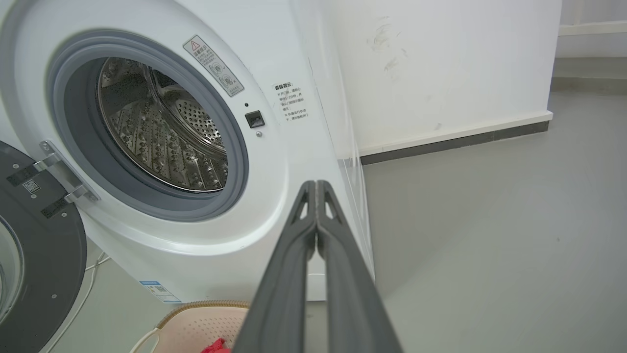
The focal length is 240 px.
Query: Taking 100 cm as the threshold, is point (212, 159) beyond it from the camera?
Result: no
Query: At what distance from the camera does point (388, 102) appear?
Result: 87.4 cm or so.
Query: How far away does point (448, 23) sit from the point where this was shot?
Result: Somewhere near 71.1 cm.
Query: I want to know how far point (173, 243) is from the camera.
Result: Its depth is about 53.8 cm.
Query: Work out how far point (212, 159) is from point (145, 155).
Result: The distance is about 18.6 cm.
